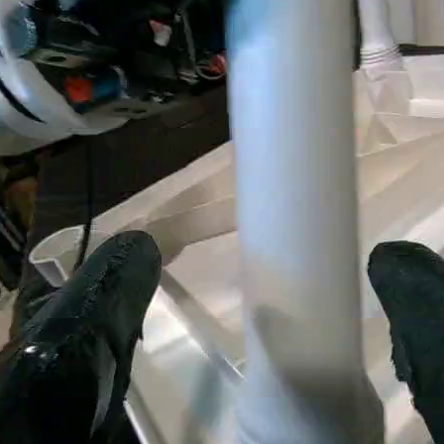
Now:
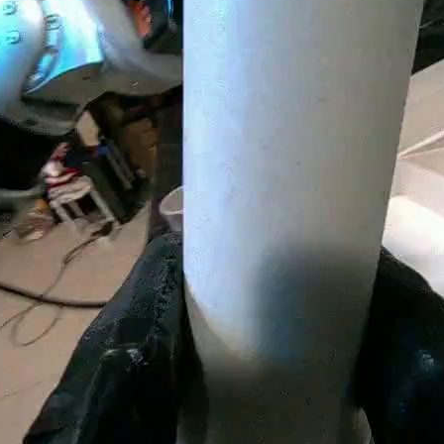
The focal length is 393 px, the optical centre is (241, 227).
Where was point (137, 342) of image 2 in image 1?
on the gripper
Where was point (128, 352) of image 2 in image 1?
on the gripper
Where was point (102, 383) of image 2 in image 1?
on the gripper
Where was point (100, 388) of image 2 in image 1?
on the gripper
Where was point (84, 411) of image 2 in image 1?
on the gripper
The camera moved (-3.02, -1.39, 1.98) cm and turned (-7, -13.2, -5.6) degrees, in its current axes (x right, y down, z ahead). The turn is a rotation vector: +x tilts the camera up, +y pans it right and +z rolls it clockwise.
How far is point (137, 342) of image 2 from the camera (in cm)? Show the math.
Same point in image 1: it moves with the camera, so can't triangulate
Estimated depth: about 6.2 cm
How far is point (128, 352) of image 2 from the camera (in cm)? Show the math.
Same point in image 1: it moves with the camera, so can't triangulate
Estimated depth: about 6.0 cm
